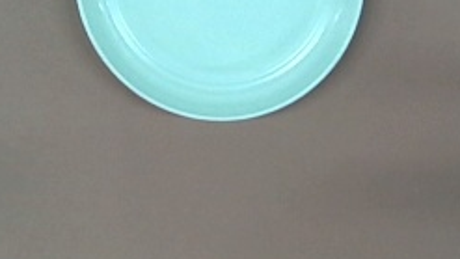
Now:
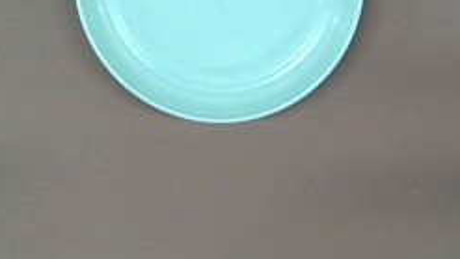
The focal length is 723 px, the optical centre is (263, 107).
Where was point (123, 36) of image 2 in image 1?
[124, 34]
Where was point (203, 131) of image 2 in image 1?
[204, 129]
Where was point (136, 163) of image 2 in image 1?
[137, 161]
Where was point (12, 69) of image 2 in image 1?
[12, 67]
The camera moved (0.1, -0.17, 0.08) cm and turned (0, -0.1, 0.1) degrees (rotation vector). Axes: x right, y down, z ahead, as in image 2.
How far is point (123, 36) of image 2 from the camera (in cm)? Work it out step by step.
Same point in image 1: (124, 34)
Lens distortion: small
Without the rotation = (124, 34) rotated by (0, 0.1, -0.1) degrees = (125, 34)
Shift in x = 125 − 123 = 2 px, too small to triangulate
Estimated depth ≈ 51.7 cm
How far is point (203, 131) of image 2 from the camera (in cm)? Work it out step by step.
Same point in image 1: (204, 129)
Lens distortion: small
Without the rotation = (204, 129) rotated by (0, 0.1, -0.1) degrees = (205, 129)
Shift in x = 205 − 203 = 2 px, too small to triangulate
Estimated depth ≈ 55.1 cm
